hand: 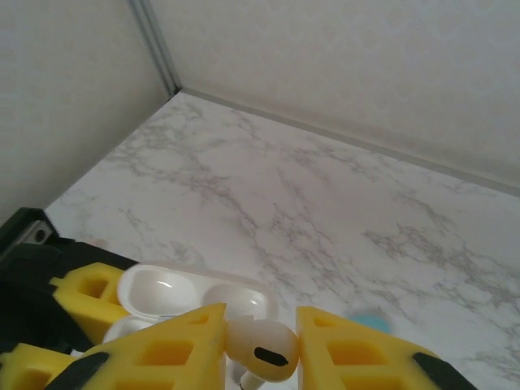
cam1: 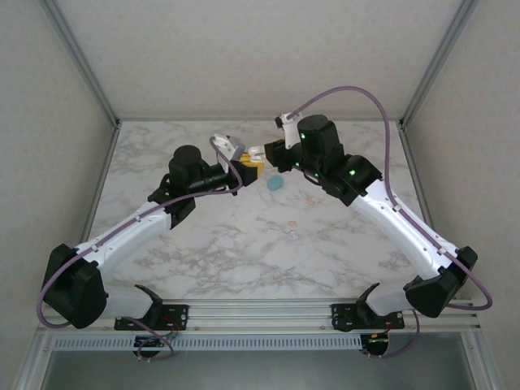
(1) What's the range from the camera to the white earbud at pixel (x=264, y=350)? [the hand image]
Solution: ~9.1cm.
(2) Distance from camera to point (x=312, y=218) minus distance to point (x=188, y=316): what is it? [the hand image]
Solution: ~44.0cm.
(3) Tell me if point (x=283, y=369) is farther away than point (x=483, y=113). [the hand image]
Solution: No.
